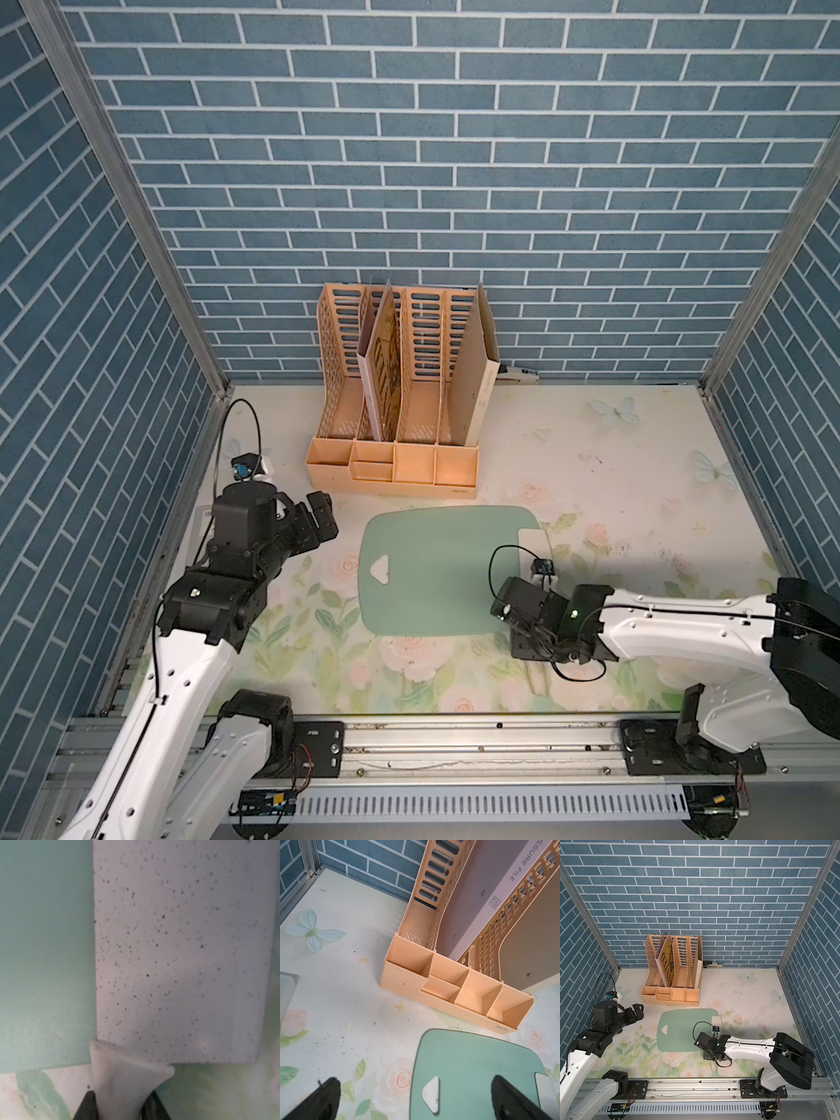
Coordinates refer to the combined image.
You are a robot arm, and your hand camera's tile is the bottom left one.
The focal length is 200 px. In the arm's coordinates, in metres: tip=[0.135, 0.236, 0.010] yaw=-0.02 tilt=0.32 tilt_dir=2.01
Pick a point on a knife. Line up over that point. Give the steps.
Knife: at (180, 942)
Spot straight below the gripper: (115, 1095)
Offset right in the picture ≈ 0.027 m
Offset up in the picture ≈ 0.069 m
Picture right, in the arm's axes = (cos(yaw), sin(yaw)) = (cos(-0.02), sin(-0.02)) = (1.000, -0.020)
Picture up, in the arm's axes = (-sin(yaw), cos(yaw)) = (0.020, 1.000)
Move = offset right × picture right + offset up × picture up = 0.027 × (1.000, -0.020) + 0.069 × (0.020, 1.000) = (0.028, 0.068) m
Target = tip + move = (0.135, 0.236) + (0.028, 0.068) = (0.163, 0.304) m
Distance to move = √(0.028² + 0.068²) = 0.074 m
Lined up before moving (within 0.02 m)? 0.074 ≥ 0.02, so no
